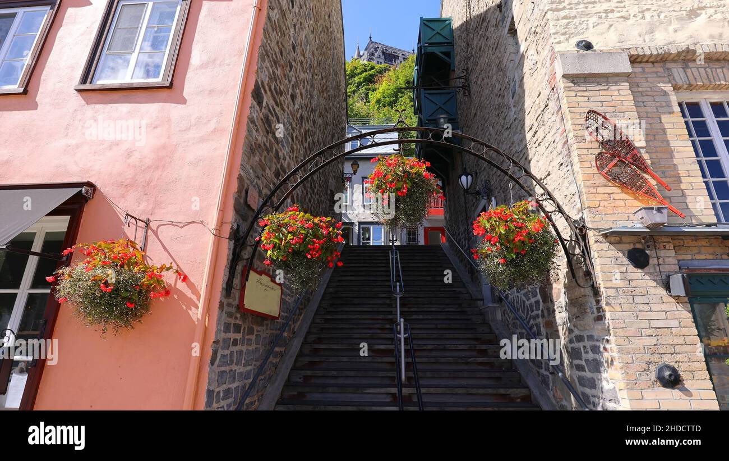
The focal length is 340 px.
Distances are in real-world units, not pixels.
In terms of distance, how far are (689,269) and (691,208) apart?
2.30ft

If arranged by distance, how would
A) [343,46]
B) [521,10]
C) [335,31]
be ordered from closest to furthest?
[521,10] < [335,31] < [343,46]

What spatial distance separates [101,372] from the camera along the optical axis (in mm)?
3119

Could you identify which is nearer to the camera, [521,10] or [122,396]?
[122,396]

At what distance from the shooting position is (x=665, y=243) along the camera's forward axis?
11.4ft

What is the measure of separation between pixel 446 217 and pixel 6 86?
36.7 ft

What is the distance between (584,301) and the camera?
11.9 ft

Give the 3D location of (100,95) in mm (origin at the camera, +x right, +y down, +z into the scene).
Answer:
(-3205, -1638, 4098)

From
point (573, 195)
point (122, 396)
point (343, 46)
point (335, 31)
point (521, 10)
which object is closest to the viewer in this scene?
point (122, 396)

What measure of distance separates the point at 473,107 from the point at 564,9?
3982mm

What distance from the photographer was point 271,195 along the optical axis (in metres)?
3.55

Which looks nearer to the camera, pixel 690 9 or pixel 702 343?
pixel 702 343

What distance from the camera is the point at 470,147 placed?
8.45 meters

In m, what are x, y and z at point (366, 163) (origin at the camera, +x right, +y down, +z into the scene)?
(0.10, -3.43, 17.22)

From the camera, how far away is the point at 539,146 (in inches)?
185

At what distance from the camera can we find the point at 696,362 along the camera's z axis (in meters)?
3.15

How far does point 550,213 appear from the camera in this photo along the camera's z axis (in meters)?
4.12

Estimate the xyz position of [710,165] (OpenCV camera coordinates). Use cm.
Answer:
(399, -74, 390)

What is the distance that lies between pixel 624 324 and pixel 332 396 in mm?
3401

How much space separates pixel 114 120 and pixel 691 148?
6.64 metres

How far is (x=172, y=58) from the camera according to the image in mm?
4184

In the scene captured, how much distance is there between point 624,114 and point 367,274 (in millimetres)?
5836
